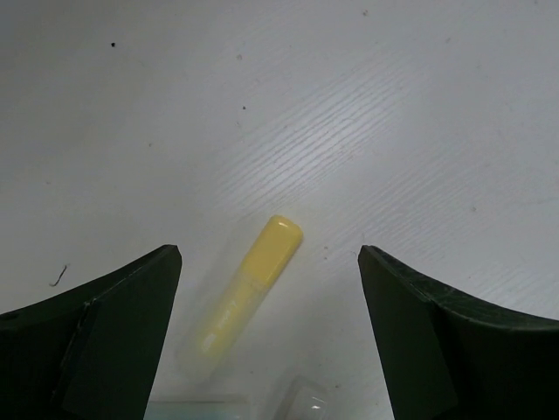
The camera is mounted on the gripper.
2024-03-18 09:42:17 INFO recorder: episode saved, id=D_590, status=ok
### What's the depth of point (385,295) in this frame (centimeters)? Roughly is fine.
11 centimeters

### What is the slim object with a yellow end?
Possibly a marker or glue stick

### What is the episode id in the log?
The episode id is D_590.

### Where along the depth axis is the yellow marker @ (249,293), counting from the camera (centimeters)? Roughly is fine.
21 centimeters

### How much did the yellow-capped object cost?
I can't tell its price from the photo.

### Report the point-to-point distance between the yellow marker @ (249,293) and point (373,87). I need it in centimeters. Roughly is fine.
16 centimeters

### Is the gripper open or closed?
Open

